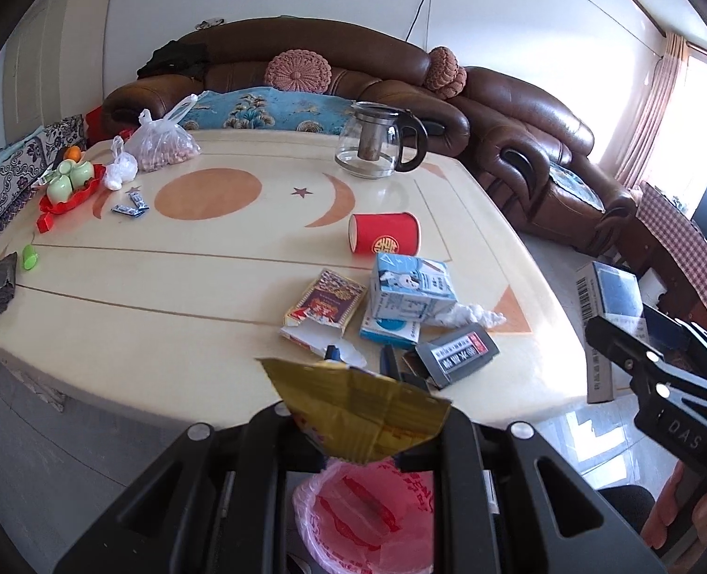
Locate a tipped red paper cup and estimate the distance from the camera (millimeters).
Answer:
[384,235], 366 millimeters

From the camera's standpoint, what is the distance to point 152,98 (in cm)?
87.7

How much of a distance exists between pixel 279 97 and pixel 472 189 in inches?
40.51

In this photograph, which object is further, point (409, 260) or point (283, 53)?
point (283, 53)

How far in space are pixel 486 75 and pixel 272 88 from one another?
1.358m

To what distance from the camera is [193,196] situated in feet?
1.431

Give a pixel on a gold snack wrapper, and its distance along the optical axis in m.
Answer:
(361, 414), 0.063 m

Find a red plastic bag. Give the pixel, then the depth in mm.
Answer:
(366, 522), 484 mm

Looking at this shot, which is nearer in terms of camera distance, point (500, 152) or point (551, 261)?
point (500, 152)

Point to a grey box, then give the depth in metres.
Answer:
(457, 354), 0.279 metres

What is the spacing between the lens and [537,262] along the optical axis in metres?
1.360

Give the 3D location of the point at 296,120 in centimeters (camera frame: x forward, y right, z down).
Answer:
(102.6, -23.8, -68.2)

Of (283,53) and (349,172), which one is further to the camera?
(283,53)

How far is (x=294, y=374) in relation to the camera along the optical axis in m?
0.066

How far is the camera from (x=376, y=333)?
289 mm

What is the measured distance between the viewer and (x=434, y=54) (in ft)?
4.324

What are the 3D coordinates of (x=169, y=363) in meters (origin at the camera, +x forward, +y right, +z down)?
(0.239, -0.185, 0.077)

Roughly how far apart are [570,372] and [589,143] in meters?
2.386

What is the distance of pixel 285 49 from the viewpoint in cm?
119.4

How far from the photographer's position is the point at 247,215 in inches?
16.53

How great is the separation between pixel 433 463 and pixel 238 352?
24.4 centimetres

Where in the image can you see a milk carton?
(410, 288)

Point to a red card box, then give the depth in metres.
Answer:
(326, 305), 0.300 metres
